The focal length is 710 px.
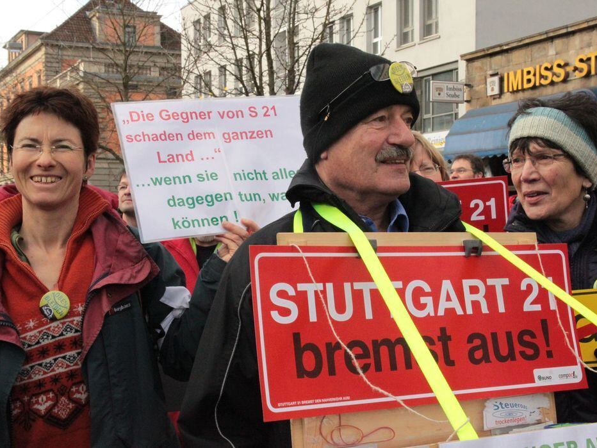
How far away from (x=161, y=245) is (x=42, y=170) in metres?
0.53

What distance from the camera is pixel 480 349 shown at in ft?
5.95

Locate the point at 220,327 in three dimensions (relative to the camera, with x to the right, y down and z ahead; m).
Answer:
(-0.21, 0.28, 1.91)

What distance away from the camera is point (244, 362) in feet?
6.26

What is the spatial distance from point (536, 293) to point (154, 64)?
50.4 feet

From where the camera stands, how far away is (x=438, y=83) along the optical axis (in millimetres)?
14123

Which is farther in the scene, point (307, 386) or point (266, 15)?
point (266, 15)

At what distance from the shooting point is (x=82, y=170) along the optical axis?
2.70 meters

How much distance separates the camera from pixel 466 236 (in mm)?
1929

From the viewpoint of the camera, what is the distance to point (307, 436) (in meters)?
1.61

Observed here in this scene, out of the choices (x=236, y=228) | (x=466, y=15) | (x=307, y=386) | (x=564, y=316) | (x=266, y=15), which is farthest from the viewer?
(x=466, y=15)

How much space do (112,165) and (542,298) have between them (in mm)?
35846

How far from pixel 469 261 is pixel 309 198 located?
483 mm

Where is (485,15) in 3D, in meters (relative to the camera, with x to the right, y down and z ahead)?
(4.92, -5.48, 18.73)

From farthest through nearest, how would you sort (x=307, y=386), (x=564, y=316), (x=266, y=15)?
(x=266, y=15) → (x=564, y=316) → (x=307, y=386)

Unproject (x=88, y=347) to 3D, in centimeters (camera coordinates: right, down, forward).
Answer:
(-70, 41, 237)

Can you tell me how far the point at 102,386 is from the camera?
236 centimetres

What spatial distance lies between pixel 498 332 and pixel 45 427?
58.8 inches

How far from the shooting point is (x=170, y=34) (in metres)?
17.0

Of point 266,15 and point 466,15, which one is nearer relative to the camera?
point 266,15

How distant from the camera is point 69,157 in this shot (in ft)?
8.58

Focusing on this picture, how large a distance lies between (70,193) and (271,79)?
7883mm

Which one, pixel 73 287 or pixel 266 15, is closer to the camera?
pixel 73 287
